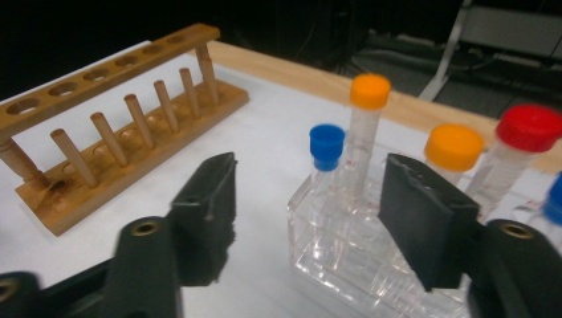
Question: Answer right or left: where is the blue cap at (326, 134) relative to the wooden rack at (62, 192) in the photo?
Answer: right

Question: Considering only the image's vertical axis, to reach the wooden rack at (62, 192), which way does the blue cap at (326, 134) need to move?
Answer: down

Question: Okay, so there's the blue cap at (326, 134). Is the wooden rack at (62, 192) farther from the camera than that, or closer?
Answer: farther

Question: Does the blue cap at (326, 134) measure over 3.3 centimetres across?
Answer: no

